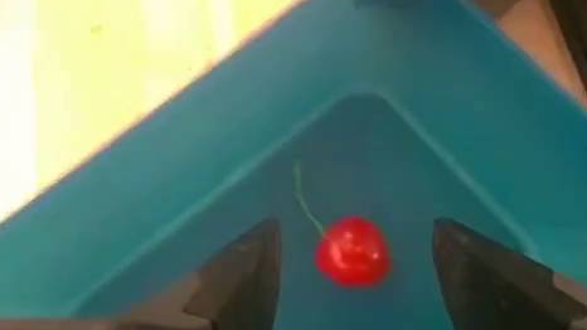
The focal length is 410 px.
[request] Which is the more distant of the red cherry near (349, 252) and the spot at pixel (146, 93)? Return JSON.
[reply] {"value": "spot at pixel (146, 93)"}
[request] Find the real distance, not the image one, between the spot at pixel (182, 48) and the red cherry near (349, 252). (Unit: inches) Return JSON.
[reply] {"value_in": 5}
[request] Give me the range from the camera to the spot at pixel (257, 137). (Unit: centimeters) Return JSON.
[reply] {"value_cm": 17}
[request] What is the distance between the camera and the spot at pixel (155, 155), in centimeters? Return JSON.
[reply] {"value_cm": 13}
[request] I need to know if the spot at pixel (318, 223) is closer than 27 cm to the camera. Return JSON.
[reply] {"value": true}
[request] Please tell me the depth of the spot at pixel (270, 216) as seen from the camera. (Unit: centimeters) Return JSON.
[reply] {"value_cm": 17}
